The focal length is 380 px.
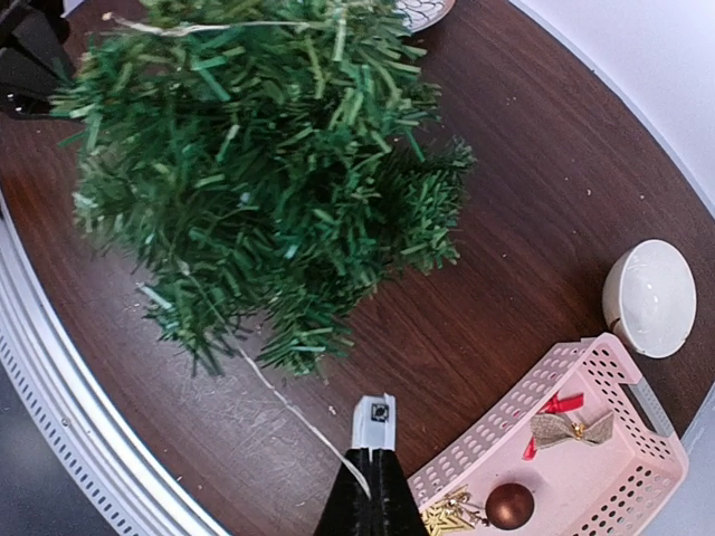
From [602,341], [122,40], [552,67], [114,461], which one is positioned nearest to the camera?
[122,40]

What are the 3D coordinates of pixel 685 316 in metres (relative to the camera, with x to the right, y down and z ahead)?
(0.338, 0.054, 0.295)

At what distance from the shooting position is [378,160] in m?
0.127

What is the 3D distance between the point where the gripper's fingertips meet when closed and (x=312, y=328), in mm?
77

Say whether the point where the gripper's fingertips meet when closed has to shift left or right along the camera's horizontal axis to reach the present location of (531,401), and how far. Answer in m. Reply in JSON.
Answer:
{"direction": "right", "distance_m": 0.139}

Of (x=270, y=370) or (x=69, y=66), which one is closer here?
(x=69, y=66)

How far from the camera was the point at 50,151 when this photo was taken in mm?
368

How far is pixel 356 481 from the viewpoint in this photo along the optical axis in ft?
0.246

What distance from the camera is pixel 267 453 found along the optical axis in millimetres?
326

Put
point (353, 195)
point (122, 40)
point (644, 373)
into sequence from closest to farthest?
1. point (122, 40)
2. point (353, 195)
3. point (644, 373)

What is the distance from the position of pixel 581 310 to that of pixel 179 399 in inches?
16.60

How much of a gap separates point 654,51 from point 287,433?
610 millimetres

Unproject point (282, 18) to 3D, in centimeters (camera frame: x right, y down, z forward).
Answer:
(-2.3, -7.0, 9.0)

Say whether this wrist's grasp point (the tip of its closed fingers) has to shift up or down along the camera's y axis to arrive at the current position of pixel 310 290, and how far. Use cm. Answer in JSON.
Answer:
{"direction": "up", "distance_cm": 4.5}

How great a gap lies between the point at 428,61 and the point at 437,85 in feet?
0.137

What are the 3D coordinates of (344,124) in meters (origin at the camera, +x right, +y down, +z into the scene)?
(-0.006, -0.044, 0.113)

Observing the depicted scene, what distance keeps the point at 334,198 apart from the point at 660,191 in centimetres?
47.0

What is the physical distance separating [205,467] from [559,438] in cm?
36.0

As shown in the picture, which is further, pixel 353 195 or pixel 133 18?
pixel 133 18

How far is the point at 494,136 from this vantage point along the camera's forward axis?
37.7cm

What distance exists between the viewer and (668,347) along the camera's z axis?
0.290 meters

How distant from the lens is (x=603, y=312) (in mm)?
352

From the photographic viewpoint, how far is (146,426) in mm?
325

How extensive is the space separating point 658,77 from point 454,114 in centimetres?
29.9

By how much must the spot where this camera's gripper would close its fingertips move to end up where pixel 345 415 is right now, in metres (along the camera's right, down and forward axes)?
(-0.018, 0.086, 0.243)

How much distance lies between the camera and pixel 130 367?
0.334 m

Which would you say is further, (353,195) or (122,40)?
(353,195)
